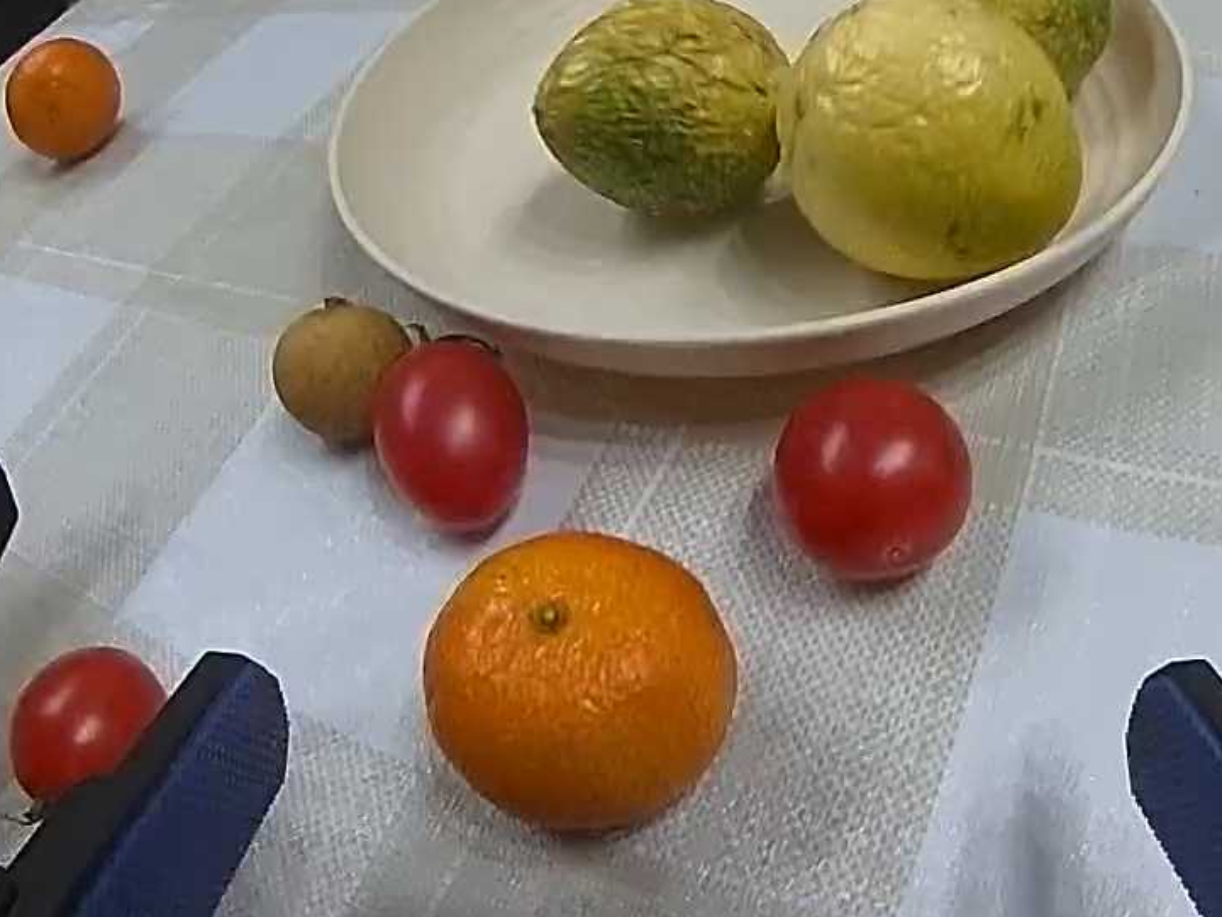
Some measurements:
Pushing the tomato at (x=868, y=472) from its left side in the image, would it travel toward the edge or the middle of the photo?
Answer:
The edge.
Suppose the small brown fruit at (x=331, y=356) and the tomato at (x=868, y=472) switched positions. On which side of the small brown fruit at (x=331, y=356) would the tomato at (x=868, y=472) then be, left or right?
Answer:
Left.
